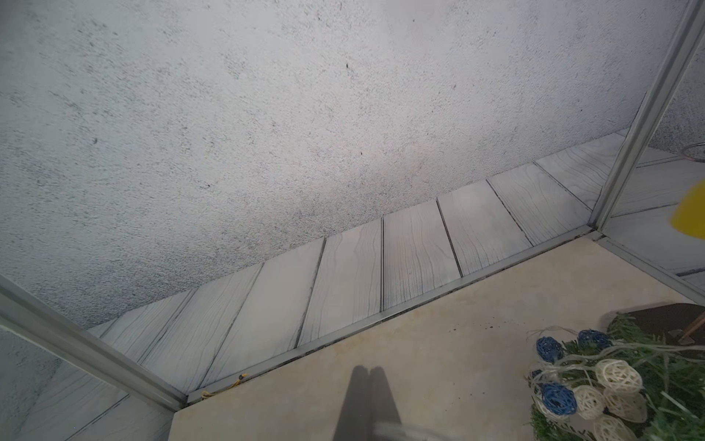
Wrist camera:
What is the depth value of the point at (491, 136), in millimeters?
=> 470
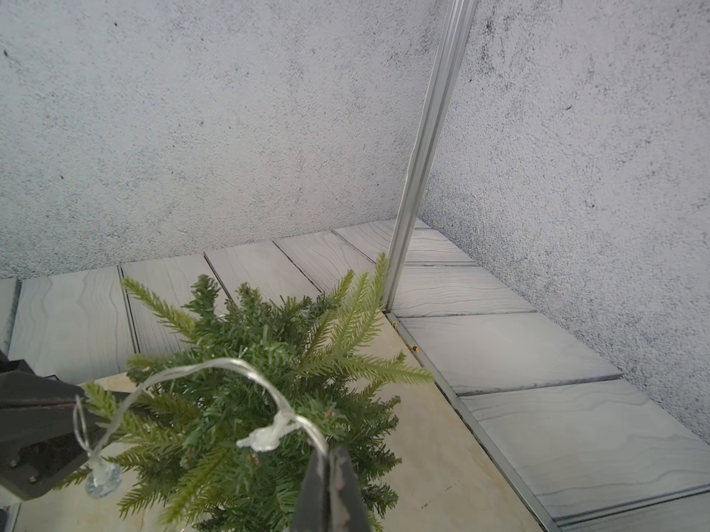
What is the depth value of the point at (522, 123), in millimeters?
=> 488
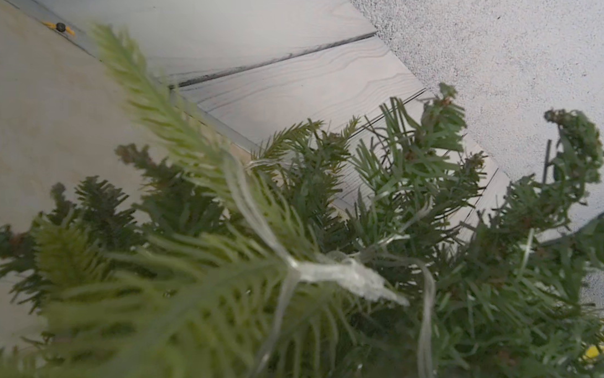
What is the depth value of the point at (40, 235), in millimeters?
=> 127
